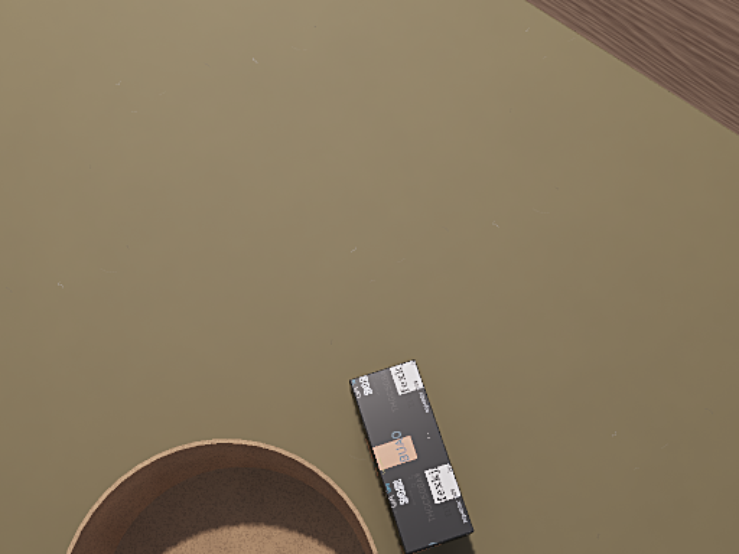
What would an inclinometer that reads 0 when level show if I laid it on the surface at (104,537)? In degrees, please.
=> 88
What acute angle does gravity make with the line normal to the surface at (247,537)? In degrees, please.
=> 0
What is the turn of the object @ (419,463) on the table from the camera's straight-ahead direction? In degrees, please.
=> 19
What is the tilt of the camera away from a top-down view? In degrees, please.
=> 17
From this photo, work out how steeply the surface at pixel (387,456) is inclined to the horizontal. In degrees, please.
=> 0
